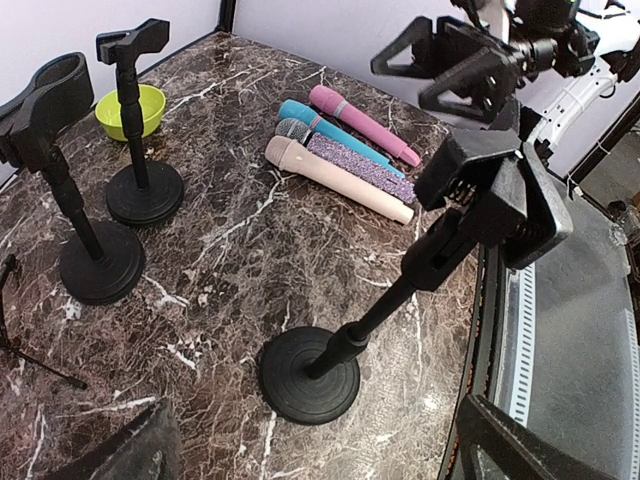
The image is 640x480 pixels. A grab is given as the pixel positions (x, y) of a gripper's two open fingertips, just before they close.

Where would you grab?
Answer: [[55, 395], [71, 355]]

